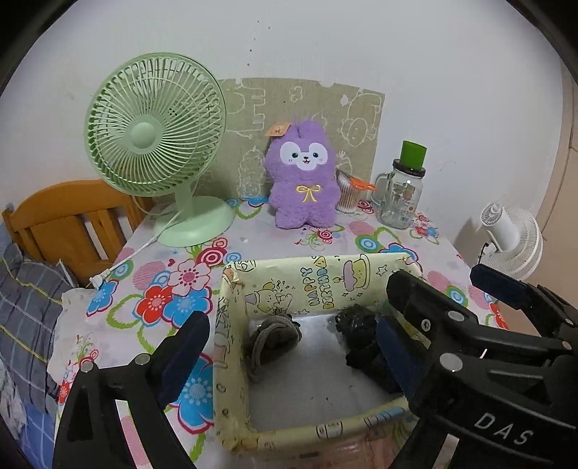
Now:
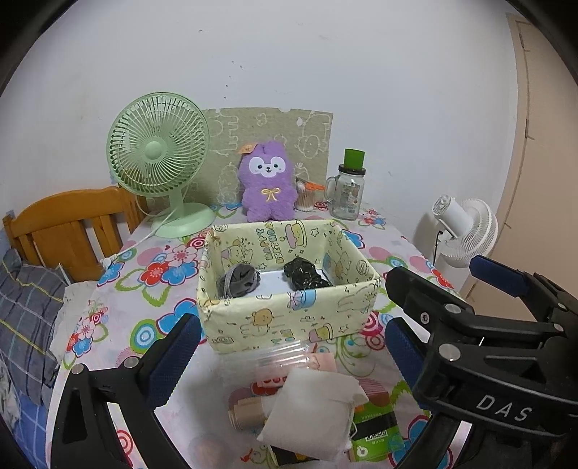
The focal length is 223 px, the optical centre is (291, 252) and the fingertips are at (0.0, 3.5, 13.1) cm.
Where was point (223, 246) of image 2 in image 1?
[248, 290]
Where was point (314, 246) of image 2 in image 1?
[376, 287]
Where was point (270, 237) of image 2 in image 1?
[319, 278]
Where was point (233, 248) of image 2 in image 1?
[263, 292]
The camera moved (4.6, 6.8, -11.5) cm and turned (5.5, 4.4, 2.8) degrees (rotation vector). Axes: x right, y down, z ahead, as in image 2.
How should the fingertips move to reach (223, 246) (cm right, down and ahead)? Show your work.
In image 1: (248, 290)
Lens distortion: small
Corrected for the turn = (248, 290) rotated by (-5.5, -4.4, -2.8) degrees = (231, 316)
Disparity in y = 316 − 246 = 70 px
Pixels from centre = 316 − 252 = 64 px
Depth = (focal length × move down − pixels from centre × move ahead) ÷ disparity = (223 × 6.8 − 64 × (-11.5)) ÷ 70 = (1516.4 − (-736)) ÷ 70 = 2252.4 ÷ 70 = 32.2 cm
Right of the camera ≈ -10.2 cm
Down from the camera ≈ -0.8 cm
Offset = (right, down, depth) − fingertips = (-10.2, -0.8, 32.2) − (0.0, 3.5, 13.1) = (-10.2, -4.3, 19.1) cm
Between the fingers? no
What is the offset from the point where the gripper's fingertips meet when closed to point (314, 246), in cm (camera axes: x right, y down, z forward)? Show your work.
In image 1: (376, 287)
Lens distortion: small
Corrected for the turn = (376, 287) rotated by (-5.5, -4.4, -2.8) degrees = (360, 304)
Disparity in y = 304 − 246 = 58 px
Pixels from centre = 304 − 252 = 52 px
Depth = (focal length × move down − pixels from centre × move ahead) ÷ disparity = (223 × 6.8 − 52 × (-11.5)) ÷ 58 = (1516.4 − (-598)) ÷ 58 = 2114.4 ÷ 58 = 36.5 cm
Right of the camera = (x − centre x) × depth ÷ focal length = (314 − 291) × 36.5 ÷ 223 = 3.8 cm
Down from the camera = (y − centre y) × depth ÷ focal length = (246 − 252) × 36.5 ÷ 223 = -1.0 cm
Offset = (right, down, depth) − fingertips = (3.8, -1.0, 36.5) − (0.0, 3.5, 13.1) = (3.8, -4.5, 23.4) cm
Between the fingers? no
